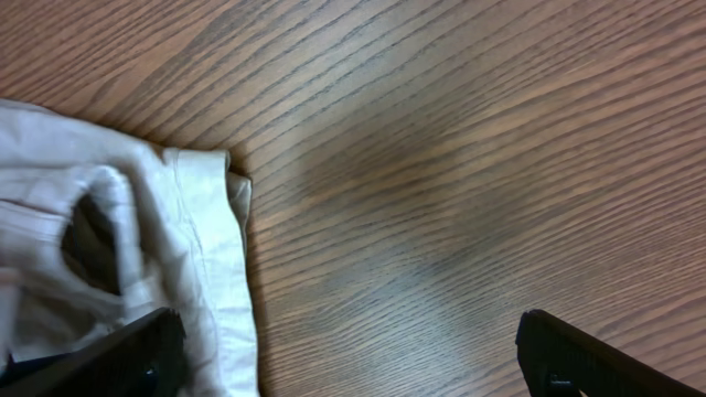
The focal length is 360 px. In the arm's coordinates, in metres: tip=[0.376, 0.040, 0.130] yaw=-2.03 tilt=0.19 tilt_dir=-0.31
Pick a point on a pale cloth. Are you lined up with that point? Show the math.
Pale cloth: at (94, 185)
Spot straight below the gripper: (356, 200)
Gap right in the picture ≈ -0.162 m
Gap up in the picture ≈ 0.010 m
Picture right, in the arm's axes = (cos(yaw), sin(yaw)) = (cos(-2.03), sin(-2.03)) = (-0.443, -0.896)
Picture up, in the arm's axes = (-sin(yaw), cos(yaw)) = (0.896, -0.443)
Move = gap right × picture right + gap up × picture up = -0.162 × (-0.443, -0.896) + 0.010 × (0.896, -0.443) = (0.081, 0.141) m
New position = tip + move = (0.376, 0.040) + (0.081, 0.141) = (0.457, 0.181) m
Length of the move = √(0.081² + 0.141²) = 0.163 m
Lined up (within 0.02 m)? 0.163 ≥ 0.02, so no
